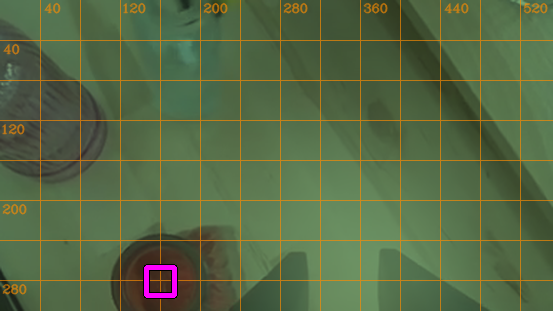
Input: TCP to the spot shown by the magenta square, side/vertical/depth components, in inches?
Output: Left by 2.6 in, down by 1.7 in and forward by 2.5 in.
